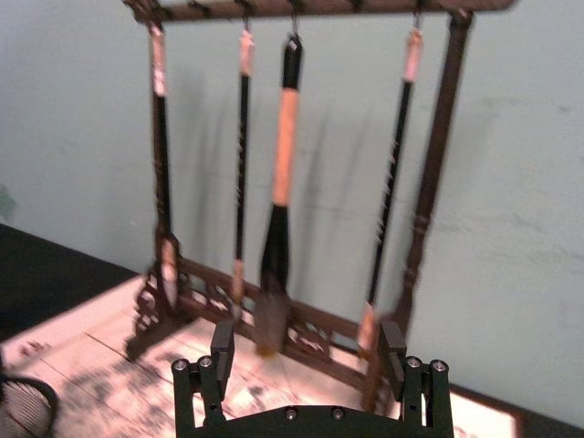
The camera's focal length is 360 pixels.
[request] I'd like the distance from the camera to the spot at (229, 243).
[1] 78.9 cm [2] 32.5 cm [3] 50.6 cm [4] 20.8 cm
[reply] [3]
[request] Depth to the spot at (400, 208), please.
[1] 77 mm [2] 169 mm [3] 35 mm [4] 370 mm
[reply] [4]
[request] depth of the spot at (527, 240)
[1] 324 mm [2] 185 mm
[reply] [1]
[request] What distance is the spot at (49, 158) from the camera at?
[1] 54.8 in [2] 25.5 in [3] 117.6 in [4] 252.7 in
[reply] [2]
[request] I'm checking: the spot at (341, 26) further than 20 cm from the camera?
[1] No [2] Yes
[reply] [2]
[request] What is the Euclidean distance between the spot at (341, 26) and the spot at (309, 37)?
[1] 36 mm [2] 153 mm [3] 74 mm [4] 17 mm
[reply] [1]
